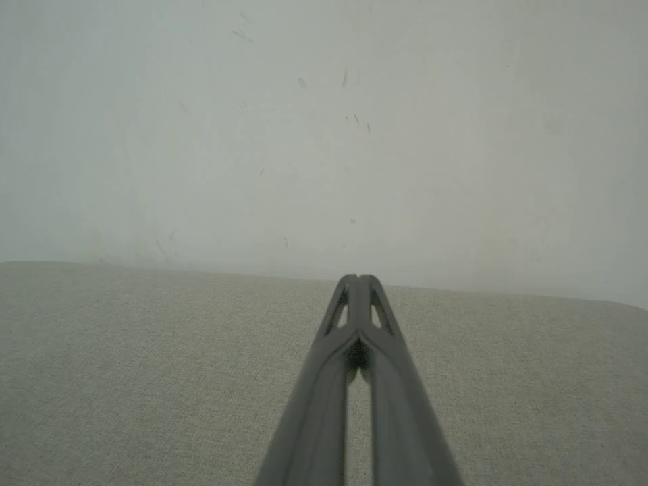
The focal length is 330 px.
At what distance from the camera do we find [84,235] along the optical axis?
708mm

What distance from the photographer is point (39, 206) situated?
27.76 inches

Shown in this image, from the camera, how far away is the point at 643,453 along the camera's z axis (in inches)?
7.60

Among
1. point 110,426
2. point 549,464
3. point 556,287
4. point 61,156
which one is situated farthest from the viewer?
point 61,156

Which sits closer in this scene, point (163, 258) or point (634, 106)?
point (634, 106)

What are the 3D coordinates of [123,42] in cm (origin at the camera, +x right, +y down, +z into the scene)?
(-30.3, -30.6, 55.8)

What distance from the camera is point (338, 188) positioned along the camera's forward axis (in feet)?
1.826

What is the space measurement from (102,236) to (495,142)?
28.75 inches

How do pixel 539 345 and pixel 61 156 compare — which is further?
pixel 61 156

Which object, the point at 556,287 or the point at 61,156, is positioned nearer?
the point at 556,287

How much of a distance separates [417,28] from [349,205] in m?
0.264

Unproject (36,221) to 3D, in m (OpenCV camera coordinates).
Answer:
(-0.572, -0.042, 0.721)

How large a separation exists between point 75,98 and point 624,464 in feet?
2.759

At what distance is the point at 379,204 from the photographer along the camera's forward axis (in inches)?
21.65

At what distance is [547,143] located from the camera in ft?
1.509

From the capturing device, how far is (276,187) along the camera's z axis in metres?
0.581

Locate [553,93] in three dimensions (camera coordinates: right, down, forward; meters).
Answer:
(0.317, -0.208, 0.438)

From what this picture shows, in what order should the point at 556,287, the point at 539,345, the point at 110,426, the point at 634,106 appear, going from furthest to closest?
the point at 556,287 → the point at 634,106 → the point at 539,345 → the point at 110,426

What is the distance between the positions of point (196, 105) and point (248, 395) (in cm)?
47.0

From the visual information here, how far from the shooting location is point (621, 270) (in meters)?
0.488

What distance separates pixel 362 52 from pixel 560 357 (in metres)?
0.459

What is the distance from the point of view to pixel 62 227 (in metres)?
0.712

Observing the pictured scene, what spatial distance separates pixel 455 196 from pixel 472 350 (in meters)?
0.278
